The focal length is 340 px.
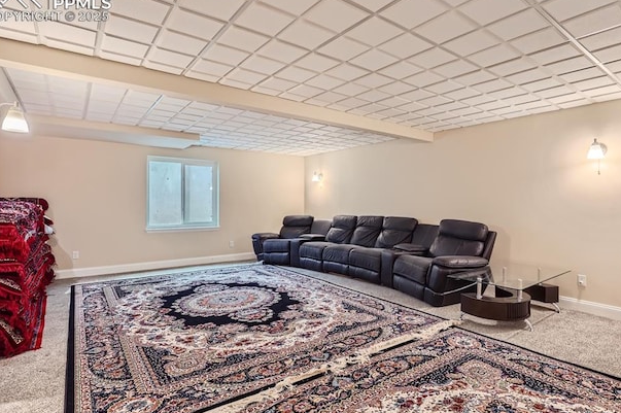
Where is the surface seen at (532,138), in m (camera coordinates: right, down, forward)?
(2.73, -0.83, 4.19)

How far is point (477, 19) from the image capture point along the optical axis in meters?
2.11

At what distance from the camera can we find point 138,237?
6.00 m

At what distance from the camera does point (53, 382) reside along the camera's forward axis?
223cm

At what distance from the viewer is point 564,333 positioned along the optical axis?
3.08m

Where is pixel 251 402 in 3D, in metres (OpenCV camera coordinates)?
(-0.34, 1.13, 1.98)

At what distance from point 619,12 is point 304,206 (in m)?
6.54

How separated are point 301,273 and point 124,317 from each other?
2.79 m

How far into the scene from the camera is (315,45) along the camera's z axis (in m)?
2.48

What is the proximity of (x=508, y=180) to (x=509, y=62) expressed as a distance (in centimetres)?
215

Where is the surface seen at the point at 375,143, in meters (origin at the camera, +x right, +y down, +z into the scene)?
(1.19, -1.15, 6.29)

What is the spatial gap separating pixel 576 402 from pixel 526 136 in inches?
128

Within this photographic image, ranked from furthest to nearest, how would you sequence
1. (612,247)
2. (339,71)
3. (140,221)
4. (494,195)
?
(140,221) > (494,195) > (612,247) > (339,71)

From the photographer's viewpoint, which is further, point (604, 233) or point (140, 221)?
point (140, 221)

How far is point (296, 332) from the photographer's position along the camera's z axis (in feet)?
9.94

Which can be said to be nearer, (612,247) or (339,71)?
(339,71)

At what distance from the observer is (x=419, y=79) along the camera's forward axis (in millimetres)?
3129

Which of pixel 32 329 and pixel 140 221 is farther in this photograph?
pixel 140 221

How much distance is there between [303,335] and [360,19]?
2.45 m

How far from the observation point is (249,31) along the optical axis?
228cm

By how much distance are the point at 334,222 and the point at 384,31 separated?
15.1 ft

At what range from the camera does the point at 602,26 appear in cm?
214

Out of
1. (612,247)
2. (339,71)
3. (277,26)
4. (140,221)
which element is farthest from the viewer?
(140,221)
